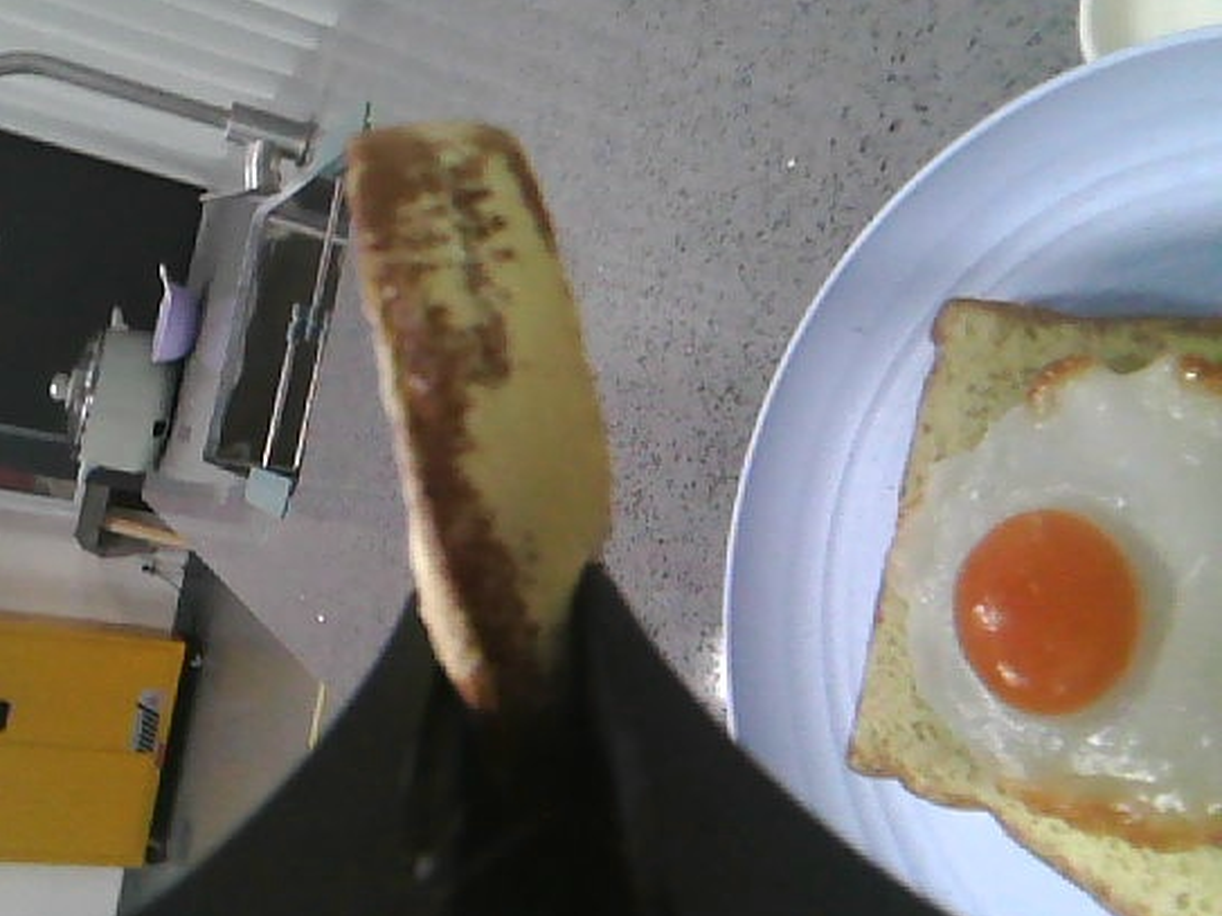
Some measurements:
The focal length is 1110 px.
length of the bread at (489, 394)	5.5 centimetres.
